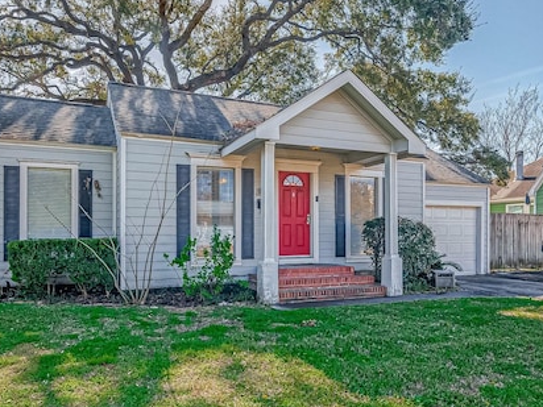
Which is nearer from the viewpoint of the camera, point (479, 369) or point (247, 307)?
point (479, 369)

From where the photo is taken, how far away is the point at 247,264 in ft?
31.1

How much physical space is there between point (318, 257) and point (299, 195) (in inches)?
59.5

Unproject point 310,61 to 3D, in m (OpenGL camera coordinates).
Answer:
(1.63, 6.12, -18.66)

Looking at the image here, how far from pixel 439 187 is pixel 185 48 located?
11.5m

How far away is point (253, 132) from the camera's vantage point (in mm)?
7824

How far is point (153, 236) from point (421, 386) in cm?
604

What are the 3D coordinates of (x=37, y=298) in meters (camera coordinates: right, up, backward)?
(-4.32, -1.75, -7.72)

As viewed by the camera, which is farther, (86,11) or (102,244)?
(86,11)

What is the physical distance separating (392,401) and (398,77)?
45.8 ft

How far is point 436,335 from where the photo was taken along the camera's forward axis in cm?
577

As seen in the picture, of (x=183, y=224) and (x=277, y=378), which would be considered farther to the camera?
(x=183, y=224)

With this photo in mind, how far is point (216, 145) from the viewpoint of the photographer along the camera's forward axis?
9228 mm

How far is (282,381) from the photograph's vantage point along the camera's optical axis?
3.95 metres

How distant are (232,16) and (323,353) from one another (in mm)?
16138

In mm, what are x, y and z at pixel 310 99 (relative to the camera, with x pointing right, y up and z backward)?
(708, 1948, -8134)

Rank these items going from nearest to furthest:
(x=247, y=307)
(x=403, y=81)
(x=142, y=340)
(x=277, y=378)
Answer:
(x=277, y=378)
(x=142, y=340)
(x=247, y=307)
(x=403, y=81)

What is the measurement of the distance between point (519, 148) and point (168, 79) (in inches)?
958

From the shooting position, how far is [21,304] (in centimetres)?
695

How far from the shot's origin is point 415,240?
32.6 feet

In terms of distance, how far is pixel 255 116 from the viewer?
1099cm

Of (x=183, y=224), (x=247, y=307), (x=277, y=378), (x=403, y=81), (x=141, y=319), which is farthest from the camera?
(x=403, y=81)

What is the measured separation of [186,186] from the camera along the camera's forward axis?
8.88 meters
